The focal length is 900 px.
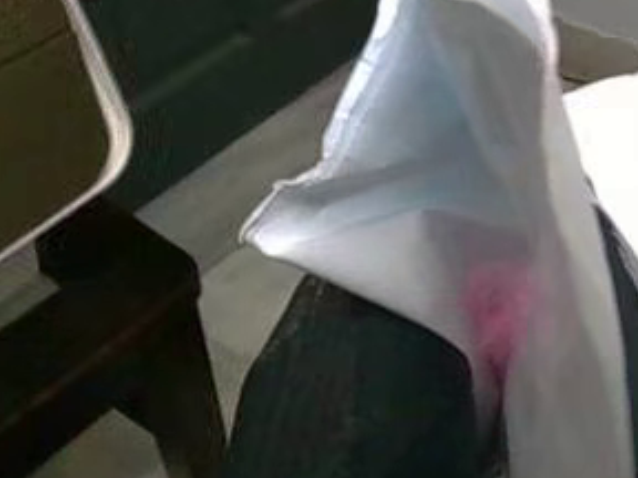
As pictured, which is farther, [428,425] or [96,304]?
[96,304]

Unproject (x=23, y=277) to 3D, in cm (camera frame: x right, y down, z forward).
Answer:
(-17.9, 2.2, 57.0)

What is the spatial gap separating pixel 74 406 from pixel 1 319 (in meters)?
0.067

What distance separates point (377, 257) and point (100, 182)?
0.427 metres

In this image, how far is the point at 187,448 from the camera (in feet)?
2.203

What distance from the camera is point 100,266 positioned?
57.3 centimetres

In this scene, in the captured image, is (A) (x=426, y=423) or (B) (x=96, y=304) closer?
(A) (x=426, y=423)

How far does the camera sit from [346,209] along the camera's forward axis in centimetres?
7.2

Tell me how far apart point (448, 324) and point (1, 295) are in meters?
0.527

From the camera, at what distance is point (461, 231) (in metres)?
0.070

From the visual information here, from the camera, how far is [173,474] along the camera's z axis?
2.340 ft

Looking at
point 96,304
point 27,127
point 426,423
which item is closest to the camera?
point 426,423

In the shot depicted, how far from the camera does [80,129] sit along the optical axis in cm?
46.2

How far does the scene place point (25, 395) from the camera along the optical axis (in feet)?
1.671

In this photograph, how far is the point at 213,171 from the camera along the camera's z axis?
1.253 meters

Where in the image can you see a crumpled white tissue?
(484, 189)

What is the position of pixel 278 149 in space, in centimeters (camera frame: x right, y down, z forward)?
(-5.7, -12.7, 127.2)
